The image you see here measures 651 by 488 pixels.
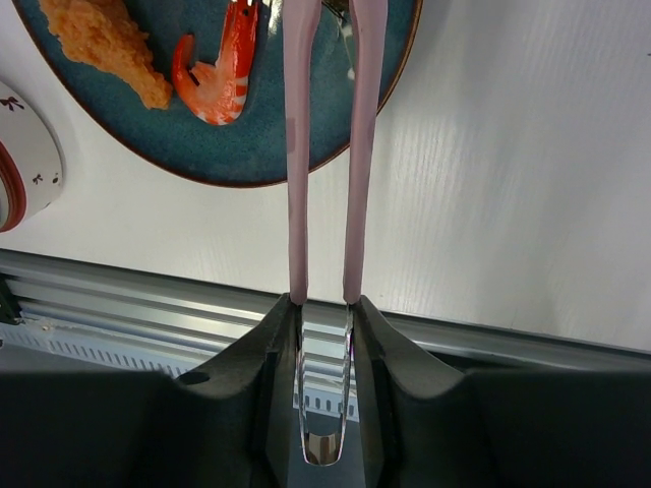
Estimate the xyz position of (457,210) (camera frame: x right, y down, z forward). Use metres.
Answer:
(0.080, -0.024, 0.251)

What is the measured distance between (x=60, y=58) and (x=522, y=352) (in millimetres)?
361

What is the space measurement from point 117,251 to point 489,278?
0.30 metres

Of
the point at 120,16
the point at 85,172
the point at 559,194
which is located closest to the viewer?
the point at 120,16

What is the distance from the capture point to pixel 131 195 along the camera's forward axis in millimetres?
306

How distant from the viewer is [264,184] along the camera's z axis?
23.7 centimetres

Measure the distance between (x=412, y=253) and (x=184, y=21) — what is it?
0.646ft

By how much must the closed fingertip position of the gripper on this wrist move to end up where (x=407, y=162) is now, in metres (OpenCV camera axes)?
(0.049, -0.071, 0.091)

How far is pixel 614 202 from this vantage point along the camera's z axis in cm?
22.6

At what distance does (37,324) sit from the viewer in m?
0.44

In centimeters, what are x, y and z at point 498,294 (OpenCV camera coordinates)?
(11.9, 3.2, 27.9)

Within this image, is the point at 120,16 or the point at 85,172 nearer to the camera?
the point at 120,16

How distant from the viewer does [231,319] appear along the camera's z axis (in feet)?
1.18

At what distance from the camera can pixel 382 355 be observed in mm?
87

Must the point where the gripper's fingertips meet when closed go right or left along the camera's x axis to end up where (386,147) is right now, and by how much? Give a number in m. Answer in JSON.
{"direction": "right", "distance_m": 0.036}

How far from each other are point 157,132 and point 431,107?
16.4 cm

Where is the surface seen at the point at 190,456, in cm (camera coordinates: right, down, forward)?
(-1.6, 2.4, 4.5)

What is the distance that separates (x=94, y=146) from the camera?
0.29 metres

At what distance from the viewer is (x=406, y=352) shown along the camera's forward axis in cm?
8.9

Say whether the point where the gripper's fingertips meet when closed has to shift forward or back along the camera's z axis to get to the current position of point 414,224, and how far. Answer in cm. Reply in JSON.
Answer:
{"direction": "forward", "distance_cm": 11.4}

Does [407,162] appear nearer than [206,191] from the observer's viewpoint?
Yes

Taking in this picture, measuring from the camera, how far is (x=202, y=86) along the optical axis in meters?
0.23

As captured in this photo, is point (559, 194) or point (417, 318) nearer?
point (559, 194)

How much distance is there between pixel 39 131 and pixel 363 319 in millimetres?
289

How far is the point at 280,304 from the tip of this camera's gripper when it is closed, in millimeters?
26

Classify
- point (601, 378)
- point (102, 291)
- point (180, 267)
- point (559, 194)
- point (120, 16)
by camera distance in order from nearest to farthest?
point (601, 378), point (120, 16), point (559, 194), point (180, 267), point (102, 291)

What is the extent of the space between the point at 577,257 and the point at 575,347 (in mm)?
81
